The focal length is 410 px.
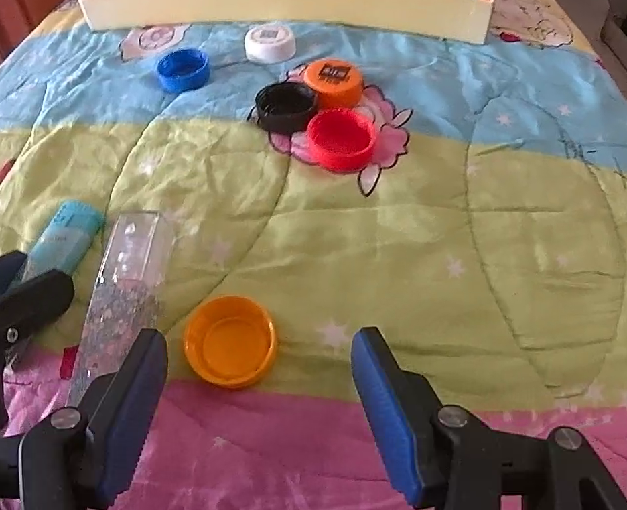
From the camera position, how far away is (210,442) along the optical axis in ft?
0.398

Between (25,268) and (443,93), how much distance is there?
8.82 inches

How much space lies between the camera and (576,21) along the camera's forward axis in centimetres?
129.9

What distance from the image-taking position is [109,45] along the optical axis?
24.3 cm

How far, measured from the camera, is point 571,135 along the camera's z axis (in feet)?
0.628

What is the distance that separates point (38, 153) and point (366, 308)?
0.626ft

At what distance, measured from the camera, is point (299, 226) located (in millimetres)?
163

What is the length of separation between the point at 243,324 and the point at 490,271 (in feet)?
0.315

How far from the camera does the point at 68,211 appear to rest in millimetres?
156

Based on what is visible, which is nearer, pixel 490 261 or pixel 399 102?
pixel 490 261

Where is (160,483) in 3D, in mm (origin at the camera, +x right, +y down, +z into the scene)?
(-47, 76, 113)

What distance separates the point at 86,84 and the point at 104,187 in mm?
97

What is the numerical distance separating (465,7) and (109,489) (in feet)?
0.930

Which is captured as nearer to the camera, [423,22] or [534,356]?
[534,356]

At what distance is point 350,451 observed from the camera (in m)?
0.120

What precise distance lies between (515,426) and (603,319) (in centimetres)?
6.2

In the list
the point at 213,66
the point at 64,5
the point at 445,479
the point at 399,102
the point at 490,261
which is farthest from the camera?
the point at 64,5

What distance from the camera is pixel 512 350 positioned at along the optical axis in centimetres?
13.5

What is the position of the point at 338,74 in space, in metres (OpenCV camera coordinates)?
(0.014, -0.090, 0.194)

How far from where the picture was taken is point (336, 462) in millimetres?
118

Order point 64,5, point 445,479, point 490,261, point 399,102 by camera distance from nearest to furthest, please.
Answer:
point 445,479, point 490,261, point 399,102, point 64,5

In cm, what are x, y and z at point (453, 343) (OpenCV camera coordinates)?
(5.0, 3.1, 13.8)
